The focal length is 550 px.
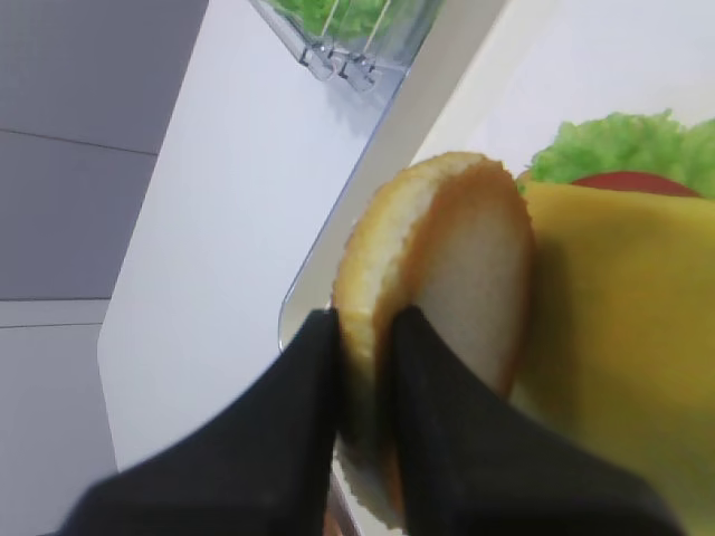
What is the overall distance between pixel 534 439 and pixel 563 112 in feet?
0.603

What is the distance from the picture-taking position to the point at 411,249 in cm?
11.5

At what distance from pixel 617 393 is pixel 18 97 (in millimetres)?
657

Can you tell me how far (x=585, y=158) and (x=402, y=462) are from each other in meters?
0.129

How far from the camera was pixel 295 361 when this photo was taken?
9.3 cm

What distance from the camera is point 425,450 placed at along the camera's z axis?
73 mm

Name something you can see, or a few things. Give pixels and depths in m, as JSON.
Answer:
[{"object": "yellow cheese square", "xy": [626, 336], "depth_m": 0.152}]

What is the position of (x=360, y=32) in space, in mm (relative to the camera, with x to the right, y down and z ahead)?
(1, -92, 242)

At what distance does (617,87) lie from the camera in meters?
0.207

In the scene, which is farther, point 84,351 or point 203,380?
point 84,351

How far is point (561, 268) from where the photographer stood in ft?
0.553

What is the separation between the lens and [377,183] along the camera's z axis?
291 millimetres

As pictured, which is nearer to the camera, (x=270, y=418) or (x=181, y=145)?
(x=270, y=418)

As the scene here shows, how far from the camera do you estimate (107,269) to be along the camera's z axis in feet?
2.641

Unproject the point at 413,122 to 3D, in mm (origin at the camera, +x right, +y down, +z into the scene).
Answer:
(28, -61, 276)

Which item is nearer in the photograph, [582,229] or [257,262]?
[582,229]

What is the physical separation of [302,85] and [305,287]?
0.495 feet

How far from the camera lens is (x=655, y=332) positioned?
0.146 m
